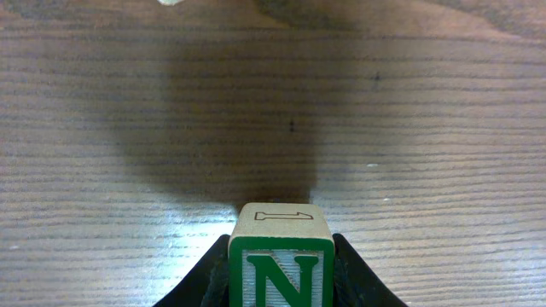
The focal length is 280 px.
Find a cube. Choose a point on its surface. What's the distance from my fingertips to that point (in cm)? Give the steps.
Where the fingertips would meet: pixel (272, 251), depth ~ 9.5 cm
Cube: pixel (281, 241), depth ~ 7.5 cm
Forward = object depth - fingertip depth = 7.5 - 9.5 = -2.0 cm
Right of the fingertips ~ 0.3 cm
Down from the fingertips ~ -1.0 cm
Distance = sqrt(forward**2 + right**2 + down**2) = sqrt((-2.0)**2 + 0.3**2 + (-1.0)**2) = 2.3 cm
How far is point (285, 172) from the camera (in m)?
0.11
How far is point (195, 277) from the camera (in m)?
0.07
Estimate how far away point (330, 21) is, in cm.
10.2
